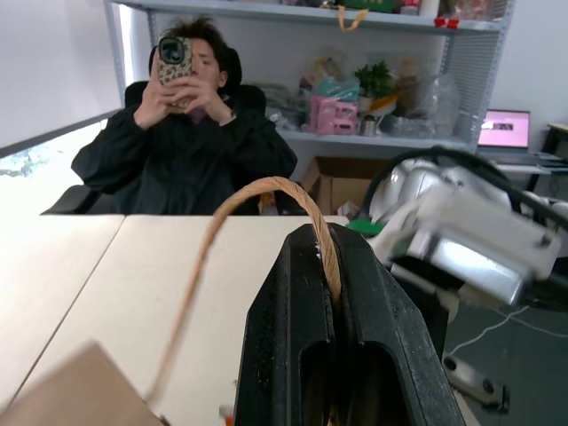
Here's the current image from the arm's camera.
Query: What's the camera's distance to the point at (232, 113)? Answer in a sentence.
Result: The camera is separated from the point at (232, 113) by 0.894 m.
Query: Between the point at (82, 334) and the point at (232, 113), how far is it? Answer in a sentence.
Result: The segment joining the point at (232, 113) and the point at (82, 334) has a length of 0.656 m.
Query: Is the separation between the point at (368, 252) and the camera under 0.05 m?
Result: no
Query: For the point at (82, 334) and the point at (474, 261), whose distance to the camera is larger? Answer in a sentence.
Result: Comparing how far the point at (82, 334) and the point at (474, 261) are from the camera, the farther is the point at (82, 334).
